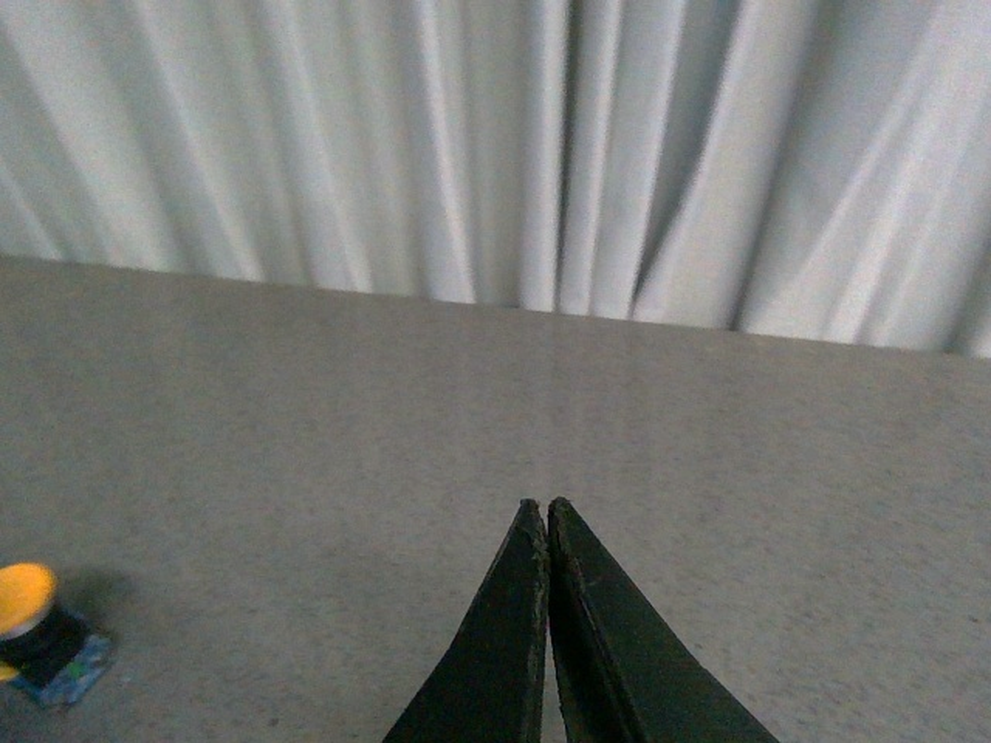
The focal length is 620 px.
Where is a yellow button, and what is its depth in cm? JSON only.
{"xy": [28, 581], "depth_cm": 28.4}
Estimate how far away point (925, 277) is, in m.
0.524
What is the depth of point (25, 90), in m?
0.622
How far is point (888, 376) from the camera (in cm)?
52.1
